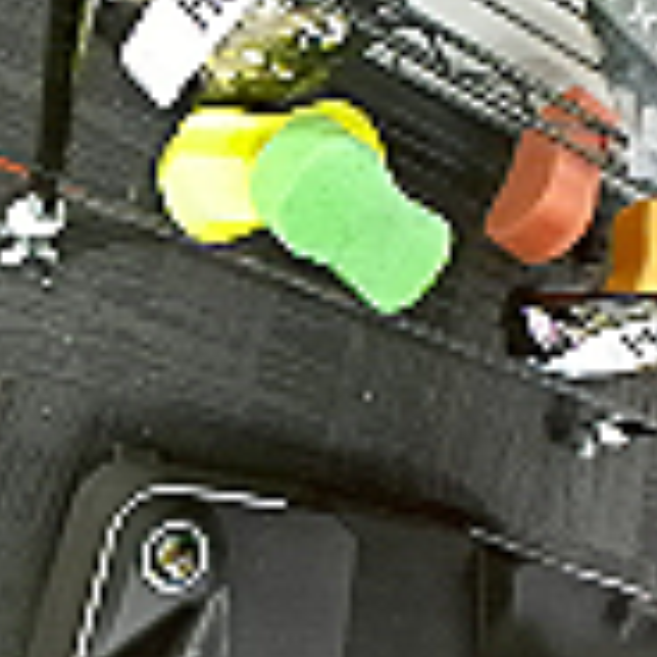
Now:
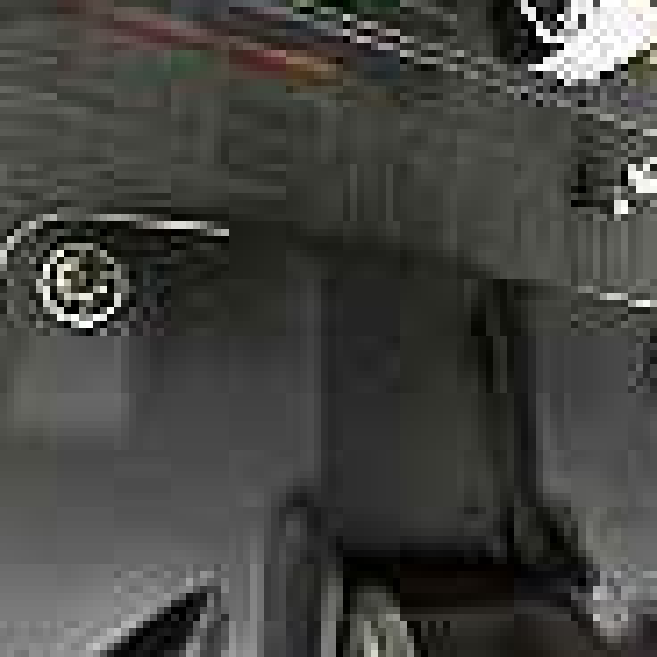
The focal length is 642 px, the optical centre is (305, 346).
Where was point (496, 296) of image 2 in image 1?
[486, 560]
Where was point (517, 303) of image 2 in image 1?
[504, 571]
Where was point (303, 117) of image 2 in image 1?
[332, 343]
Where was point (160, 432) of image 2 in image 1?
out of view
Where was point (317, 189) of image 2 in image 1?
[337, 408]
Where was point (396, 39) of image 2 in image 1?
hidden
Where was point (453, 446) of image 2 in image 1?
out of view
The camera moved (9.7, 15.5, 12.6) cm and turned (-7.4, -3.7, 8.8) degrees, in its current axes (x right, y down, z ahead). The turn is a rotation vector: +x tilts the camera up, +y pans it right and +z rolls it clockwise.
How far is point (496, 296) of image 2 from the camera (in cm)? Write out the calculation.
Same point in image 1: (486, 560)
Lens distortion: small
With the camera's turn undone = (486, 560) rotated by (7.4, 3.7, -8.8) degrees = (549, 442)
Shift in y = 442 − 296 = 146 px
Pixels from centre = 442 − 346 = 96 px
Depth = (focal length × move down − pixels from centre × move ahead) ÷ shift = (642 × 15.5 − 96 × 12.6) ÷ 146 = (9951 − 1209.6) ÷ 146 = 8741.4 ÷ 146 = 59.9 cm
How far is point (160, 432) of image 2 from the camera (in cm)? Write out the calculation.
Same point in image 1: out of view, so can't triangulate
Depth ≈ 43.4 cm
